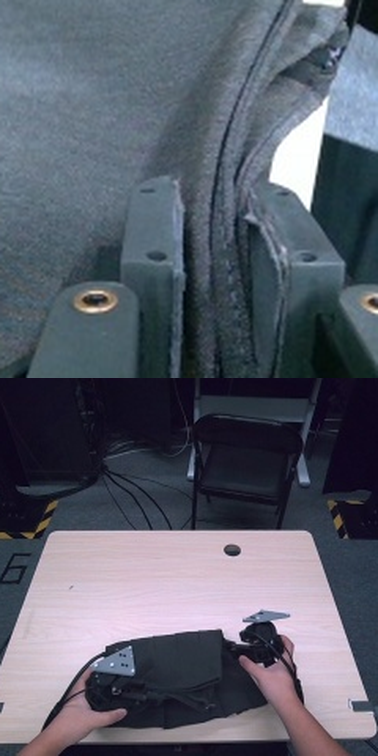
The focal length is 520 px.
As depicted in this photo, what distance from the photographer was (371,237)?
317mm

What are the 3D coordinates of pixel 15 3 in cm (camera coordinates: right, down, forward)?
(-6.8, -7.3, 20.3)

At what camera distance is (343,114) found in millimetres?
1113

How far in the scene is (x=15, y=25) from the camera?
0.199 meters

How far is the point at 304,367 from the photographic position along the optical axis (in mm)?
82

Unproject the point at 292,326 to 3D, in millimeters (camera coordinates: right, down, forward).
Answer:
(16, 21, 80)

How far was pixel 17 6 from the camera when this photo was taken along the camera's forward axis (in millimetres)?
202

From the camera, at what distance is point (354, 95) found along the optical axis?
3.764ft

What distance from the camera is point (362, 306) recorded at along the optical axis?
0.072 metres

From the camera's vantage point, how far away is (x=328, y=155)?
0.355 metres

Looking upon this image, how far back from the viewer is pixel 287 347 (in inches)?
3.18

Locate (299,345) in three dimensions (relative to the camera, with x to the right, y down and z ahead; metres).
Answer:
(0.017, 0.024, 0.081)
